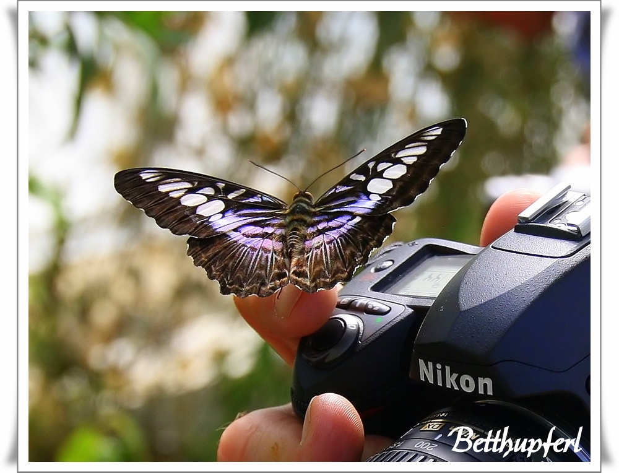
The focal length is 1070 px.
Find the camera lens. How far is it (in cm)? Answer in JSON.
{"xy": [488, 436], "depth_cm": 28.7}
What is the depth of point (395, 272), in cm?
35.6
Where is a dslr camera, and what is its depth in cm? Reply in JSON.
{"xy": [467, 343], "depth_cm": 29.3}
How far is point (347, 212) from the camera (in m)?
0.35
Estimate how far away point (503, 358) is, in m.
0.29
